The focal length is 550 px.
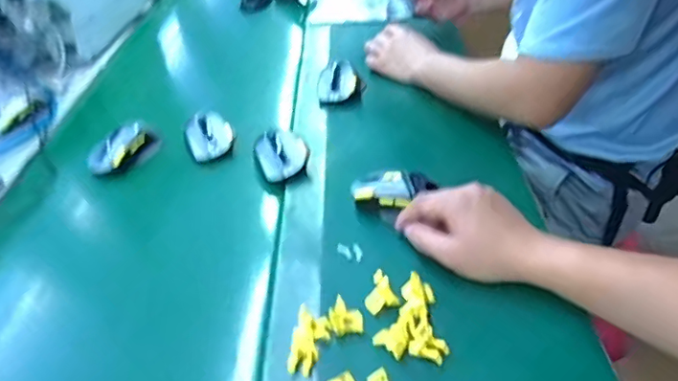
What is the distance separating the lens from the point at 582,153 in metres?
0.788

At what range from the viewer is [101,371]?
69.6 cm

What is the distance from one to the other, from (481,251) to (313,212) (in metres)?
0.210

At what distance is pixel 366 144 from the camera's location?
79.9 centimetres

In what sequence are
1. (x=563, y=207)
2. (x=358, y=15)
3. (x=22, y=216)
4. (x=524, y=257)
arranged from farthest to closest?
(x=358, y=15)
(x=563, y=207)
(x=22, y=216)
(x=524, y=257)

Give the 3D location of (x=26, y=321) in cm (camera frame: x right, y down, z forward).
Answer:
(-38.8, 16.2, 67.9)

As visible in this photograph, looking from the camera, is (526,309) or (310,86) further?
(310,86)

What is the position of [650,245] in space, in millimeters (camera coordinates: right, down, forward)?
(850, 150, 1491)

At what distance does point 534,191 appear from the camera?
32.89 inches

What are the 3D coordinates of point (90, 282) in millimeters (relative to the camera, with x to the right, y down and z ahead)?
(-334, 124, 735)

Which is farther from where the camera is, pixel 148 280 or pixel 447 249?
pixel 148 280

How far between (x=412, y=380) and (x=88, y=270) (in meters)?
0.489

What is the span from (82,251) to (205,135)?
0.751ft

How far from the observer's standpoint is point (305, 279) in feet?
1.922

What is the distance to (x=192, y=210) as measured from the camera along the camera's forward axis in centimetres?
79.2

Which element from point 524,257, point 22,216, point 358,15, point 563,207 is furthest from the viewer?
point 358,15

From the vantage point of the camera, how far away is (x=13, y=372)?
2.116 feet

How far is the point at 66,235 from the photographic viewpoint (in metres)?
0.743

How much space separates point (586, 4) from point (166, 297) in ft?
2.160

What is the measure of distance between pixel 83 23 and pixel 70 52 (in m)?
0.059

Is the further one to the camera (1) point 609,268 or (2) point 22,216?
(2) point 22,216

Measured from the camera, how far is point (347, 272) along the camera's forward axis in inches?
23.00

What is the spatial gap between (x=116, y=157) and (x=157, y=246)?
0.447ft
